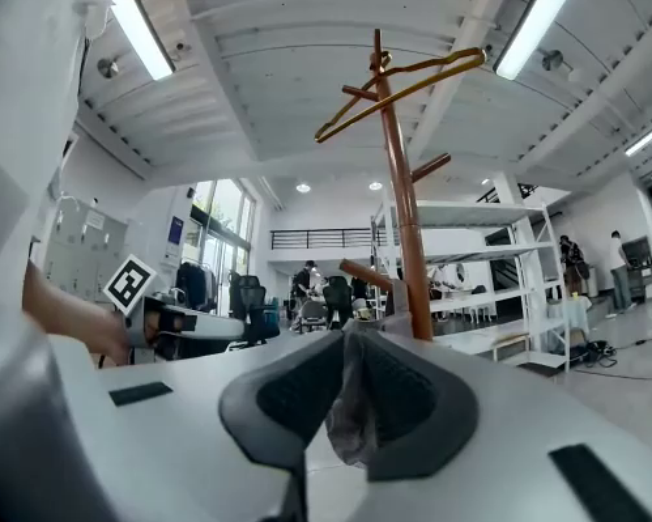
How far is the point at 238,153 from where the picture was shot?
89.44 inches

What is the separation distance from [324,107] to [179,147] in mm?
1988

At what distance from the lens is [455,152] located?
2153mm

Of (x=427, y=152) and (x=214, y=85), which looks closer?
(x=214, y=85)

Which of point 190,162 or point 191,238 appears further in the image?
point 191,238

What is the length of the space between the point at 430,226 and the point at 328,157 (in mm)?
1507

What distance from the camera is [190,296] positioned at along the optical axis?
3.549 meters

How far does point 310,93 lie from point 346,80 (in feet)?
1.230

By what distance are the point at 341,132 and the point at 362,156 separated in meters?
0.406

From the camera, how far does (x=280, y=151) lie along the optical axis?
2.282 metres

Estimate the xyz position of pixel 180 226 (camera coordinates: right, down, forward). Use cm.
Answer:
(-281.5, -57.6, 343.7)

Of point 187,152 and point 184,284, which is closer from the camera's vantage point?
point 187,152

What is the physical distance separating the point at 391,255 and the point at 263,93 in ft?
6.256

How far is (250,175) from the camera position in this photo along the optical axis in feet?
8.080

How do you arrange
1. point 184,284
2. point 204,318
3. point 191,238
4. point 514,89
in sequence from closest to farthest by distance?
point 204,318, point 514,89, point 184,284, point 191,238

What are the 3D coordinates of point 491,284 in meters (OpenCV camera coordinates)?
(3.711, 0.646, 3.599)

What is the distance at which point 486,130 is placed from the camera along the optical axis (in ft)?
5.372

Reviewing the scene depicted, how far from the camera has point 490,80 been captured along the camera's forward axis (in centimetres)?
101.2

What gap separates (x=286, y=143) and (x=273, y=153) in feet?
0.731

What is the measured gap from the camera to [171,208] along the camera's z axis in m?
3.140

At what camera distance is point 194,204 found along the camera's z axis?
12.925 ft

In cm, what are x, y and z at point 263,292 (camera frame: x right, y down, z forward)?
(-92.9, 47.0, 293.8)

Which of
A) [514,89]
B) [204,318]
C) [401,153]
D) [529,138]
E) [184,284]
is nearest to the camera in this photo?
[204,318]
